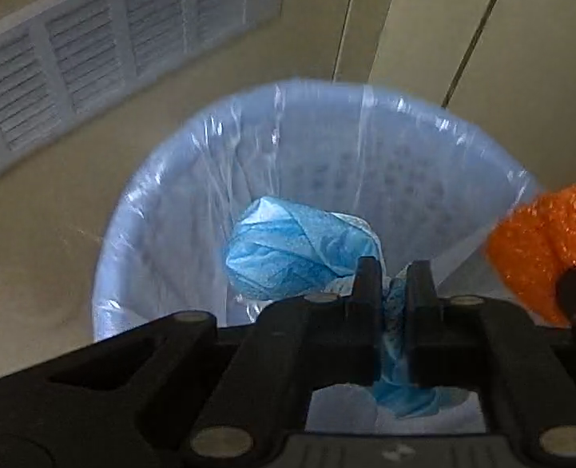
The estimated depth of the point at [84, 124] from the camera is 28.6 cm.
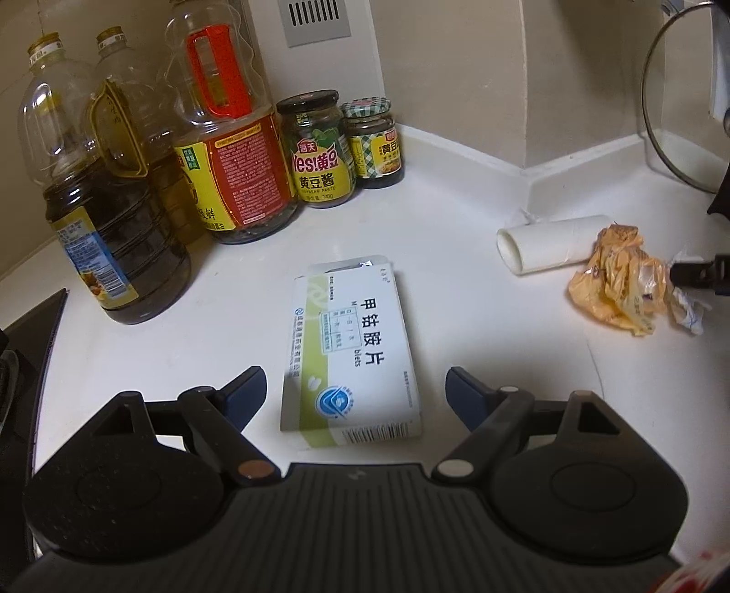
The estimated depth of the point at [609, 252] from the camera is 18.3 cm.
